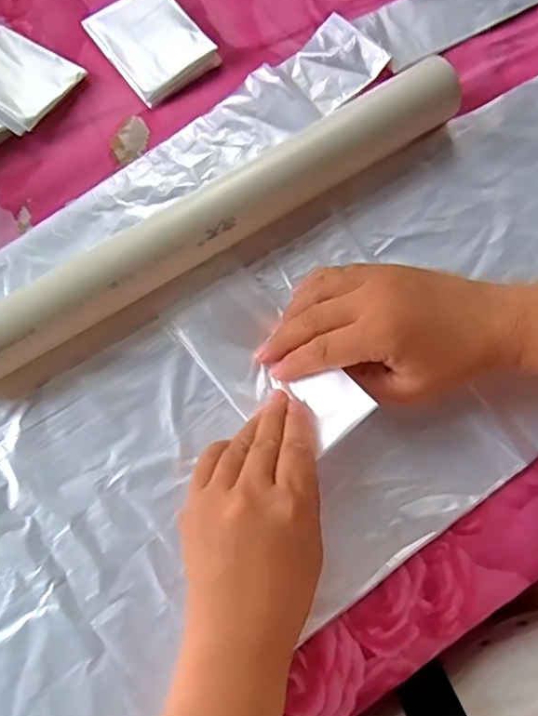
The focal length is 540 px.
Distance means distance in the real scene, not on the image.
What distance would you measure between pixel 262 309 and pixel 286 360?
4.3 centimetres

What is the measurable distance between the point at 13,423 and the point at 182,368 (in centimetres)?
10.9

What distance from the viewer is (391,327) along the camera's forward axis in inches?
10.82

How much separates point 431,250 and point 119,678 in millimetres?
314

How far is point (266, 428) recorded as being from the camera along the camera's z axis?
0.290m

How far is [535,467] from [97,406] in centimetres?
26.3

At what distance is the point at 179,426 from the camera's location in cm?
32.1

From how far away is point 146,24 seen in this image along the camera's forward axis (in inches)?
15.01

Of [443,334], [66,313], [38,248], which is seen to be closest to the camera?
[443,334]

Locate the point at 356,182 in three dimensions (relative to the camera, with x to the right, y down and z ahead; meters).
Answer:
(0.057, -0.114, 0.357)

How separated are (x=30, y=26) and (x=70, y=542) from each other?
1.201ft

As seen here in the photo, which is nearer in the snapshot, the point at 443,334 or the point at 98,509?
the point at 443,334

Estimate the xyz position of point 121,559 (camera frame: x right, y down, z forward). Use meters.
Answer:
(-0.085, 0.116, 0.303)

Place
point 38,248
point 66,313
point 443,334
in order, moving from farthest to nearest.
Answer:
1. point 38,248
2. point 66,313
3. point 443,334

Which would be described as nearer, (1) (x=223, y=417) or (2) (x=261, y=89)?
(1) (x=223, y=417)

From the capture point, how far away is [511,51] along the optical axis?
1.259ft

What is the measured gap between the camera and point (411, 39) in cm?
38.7

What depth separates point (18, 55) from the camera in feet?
1.226

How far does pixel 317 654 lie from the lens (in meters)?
0.294

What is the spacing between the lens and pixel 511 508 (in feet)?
1.019

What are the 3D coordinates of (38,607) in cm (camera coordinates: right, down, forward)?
(-13.1, 14.2, 29.7)

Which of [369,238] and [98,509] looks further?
[369,238]

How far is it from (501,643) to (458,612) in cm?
5.2
